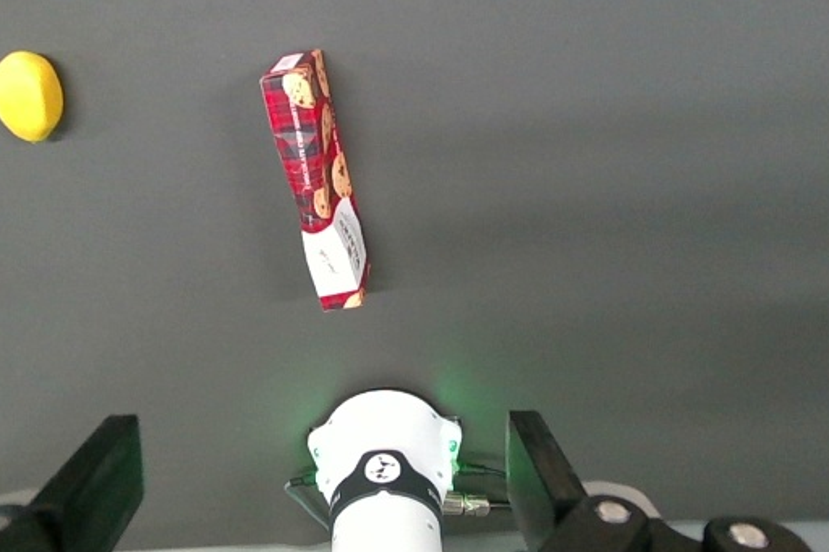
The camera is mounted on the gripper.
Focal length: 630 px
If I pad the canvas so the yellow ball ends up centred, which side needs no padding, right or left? Right
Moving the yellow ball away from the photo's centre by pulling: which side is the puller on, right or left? Left
